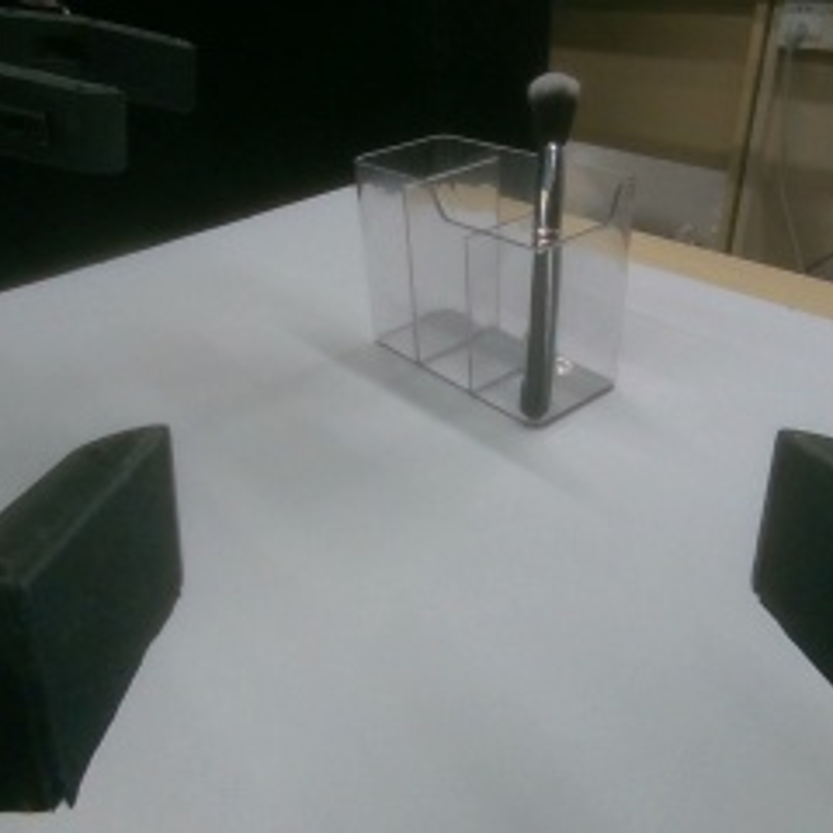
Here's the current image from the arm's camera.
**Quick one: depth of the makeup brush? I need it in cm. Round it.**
33

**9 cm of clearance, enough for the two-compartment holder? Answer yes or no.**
No

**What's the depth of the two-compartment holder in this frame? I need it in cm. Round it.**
35

